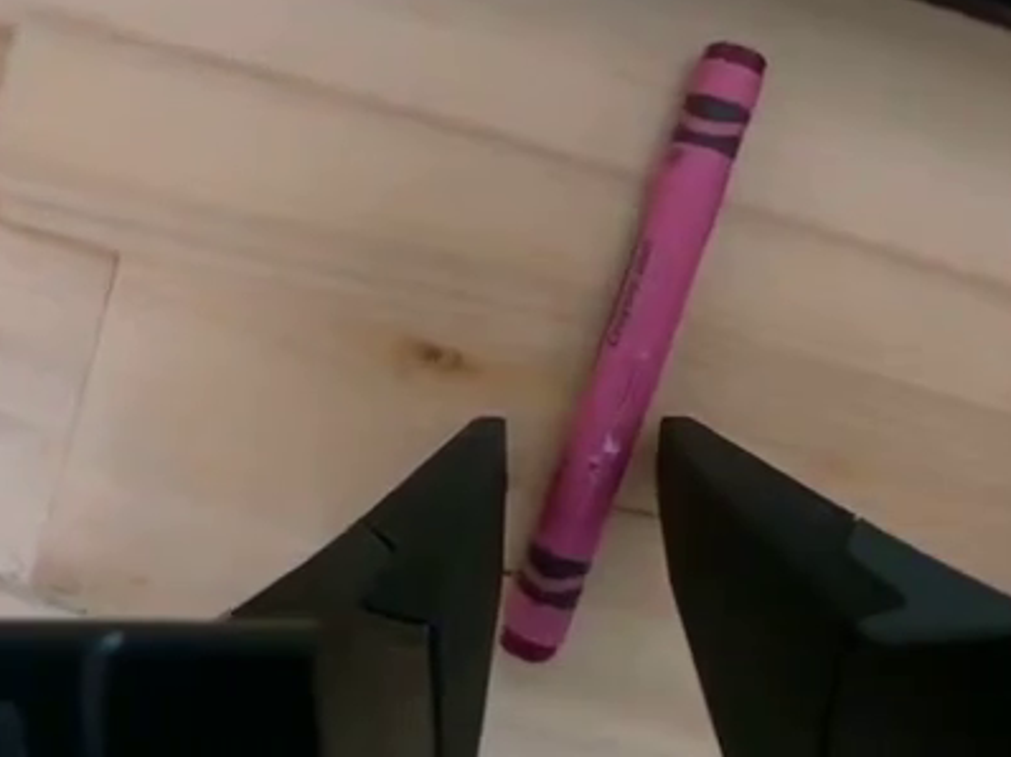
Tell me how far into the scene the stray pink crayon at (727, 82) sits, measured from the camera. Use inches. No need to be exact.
Roughly 4 in.
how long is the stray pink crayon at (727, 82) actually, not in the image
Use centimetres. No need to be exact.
I'd say 8 cm.
